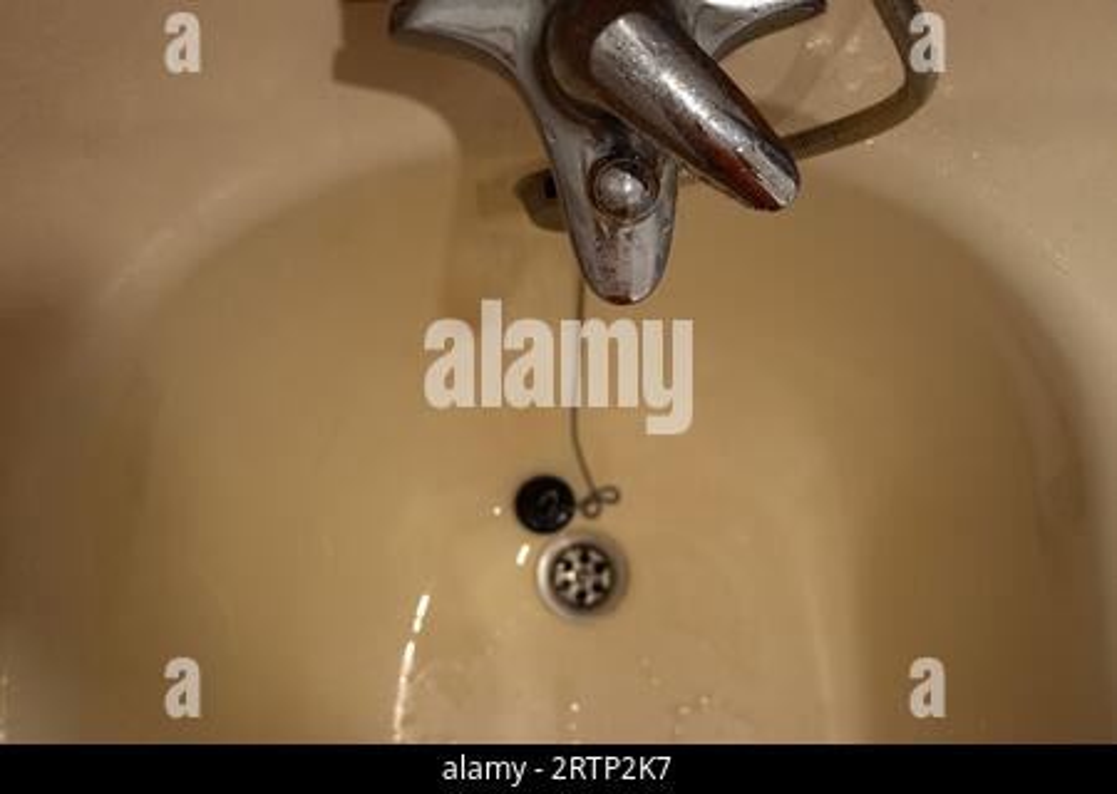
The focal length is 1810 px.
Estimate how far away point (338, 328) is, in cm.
125.8
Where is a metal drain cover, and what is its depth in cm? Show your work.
Location: (582, 574)
Edge pixels: (539, 586), (624, 564)
Apparent size = sqrt((624 - 539)^2 + (586 - 564)^2) = 88 px
Real size ≈ 6.7 cm
Depth = focal length * real size / apparent size = 1810 * 6.7 / 88 = 137.8 cm
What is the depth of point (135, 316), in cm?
112.0
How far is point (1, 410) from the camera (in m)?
1.088
